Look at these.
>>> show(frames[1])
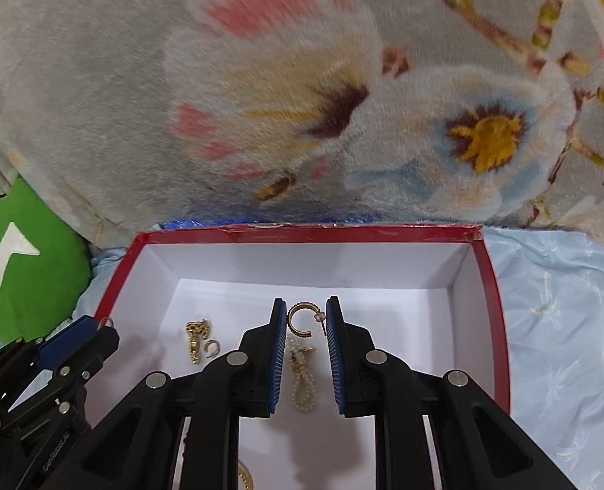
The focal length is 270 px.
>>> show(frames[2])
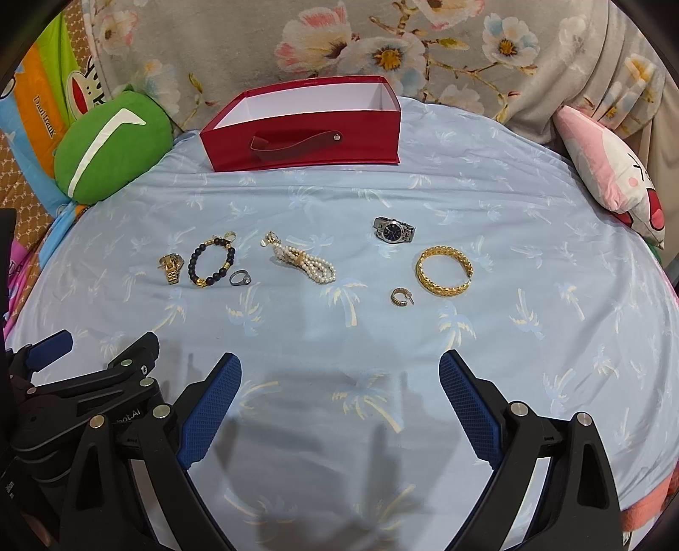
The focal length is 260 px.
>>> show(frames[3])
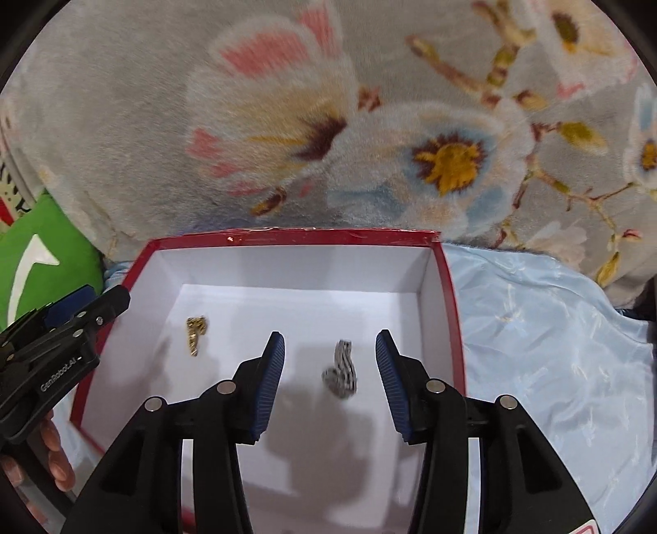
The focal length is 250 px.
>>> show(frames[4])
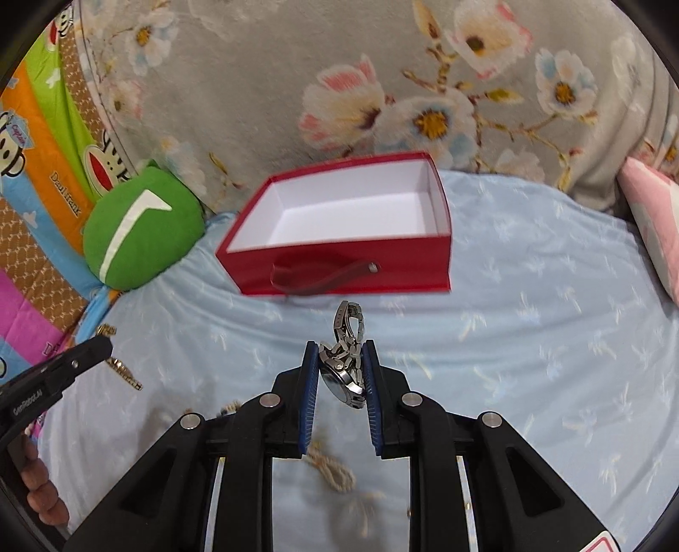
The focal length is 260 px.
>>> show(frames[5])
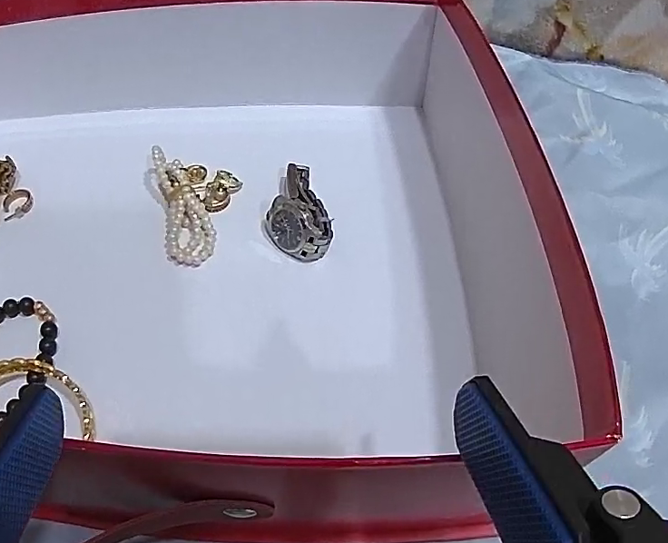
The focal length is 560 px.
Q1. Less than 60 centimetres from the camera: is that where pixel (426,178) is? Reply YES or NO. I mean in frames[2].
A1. YES

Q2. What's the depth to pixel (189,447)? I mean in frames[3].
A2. around 18 centimetres

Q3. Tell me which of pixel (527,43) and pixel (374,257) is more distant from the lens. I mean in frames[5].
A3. pixel (527,43)

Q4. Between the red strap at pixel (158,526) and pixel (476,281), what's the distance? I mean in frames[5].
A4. around 16 centimetres

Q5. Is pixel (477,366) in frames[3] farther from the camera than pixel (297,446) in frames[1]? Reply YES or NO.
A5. YES

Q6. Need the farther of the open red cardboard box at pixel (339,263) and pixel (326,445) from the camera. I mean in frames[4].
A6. the open red cardboard box at pixel (339,263)

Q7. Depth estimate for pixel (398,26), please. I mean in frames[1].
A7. around 11 centimetres

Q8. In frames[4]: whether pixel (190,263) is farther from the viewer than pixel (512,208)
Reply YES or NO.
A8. YES

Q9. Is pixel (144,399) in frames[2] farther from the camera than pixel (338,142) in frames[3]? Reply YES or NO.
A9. NO

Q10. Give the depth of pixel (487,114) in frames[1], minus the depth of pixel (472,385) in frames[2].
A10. 6 centimetres

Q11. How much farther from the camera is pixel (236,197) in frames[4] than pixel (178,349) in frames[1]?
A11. 35 centimetres

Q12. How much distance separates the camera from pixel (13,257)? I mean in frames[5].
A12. around 25 centimetres

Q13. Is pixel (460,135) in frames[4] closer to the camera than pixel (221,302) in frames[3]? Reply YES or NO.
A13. NO

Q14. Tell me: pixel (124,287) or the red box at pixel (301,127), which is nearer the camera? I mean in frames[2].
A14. pixel (124,287)

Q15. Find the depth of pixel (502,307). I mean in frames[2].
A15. around 22 centimetres

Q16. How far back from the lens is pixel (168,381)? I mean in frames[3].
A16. around 23 centimetres

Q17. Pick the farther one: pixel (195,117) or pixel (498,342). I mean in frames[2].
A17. pixel (195,117)

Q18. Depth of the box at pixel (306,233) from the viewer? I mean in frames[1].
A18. around 20 centimetres

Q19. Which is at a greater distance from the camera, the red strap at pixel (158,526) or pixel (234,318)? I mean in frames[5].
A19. pixel (234,318)

